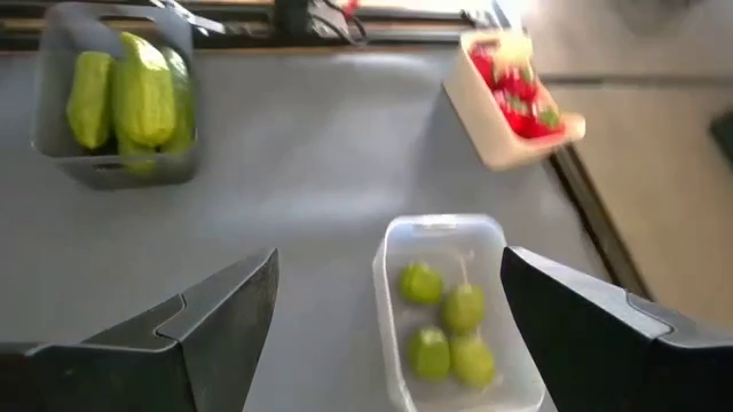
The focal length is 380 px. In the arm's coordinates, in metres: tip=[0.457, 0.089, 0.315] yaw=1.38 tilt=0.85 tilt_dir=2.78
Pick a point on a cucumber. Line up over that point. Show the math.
Cucumber: at (87, 104)
Spot straight below the gripper: (316, 360)
Gap right in the image ≈ -0.262 m
Gap up in the image ≈ 0.240 m
Image right, in the arm's axes = (cos(yaw), sin(yaw)) = (cos(1.38), sin(1.38)) = (0.190, 0.982)
Image up, in the arm's axes = (-sin(yaw), cos(yaw)) = (-0.982, 0.190)
Move = gap right * image right + gap up * image up = -0.262 * (0.190, 0.982) + 0.240 * (-0.982, 0.190) = (-0.285, -0.212) m
Target = tip + move = (0.457, 0.089) + (-0.285, -0.212) = (0.172, -0.123) m
Length of the move = sqrt((-0.285)^2 + (-0.212)^2) = 0.355 m
Lined up before the move (within 0.02 m)? 0.355 >= 0.02, so no
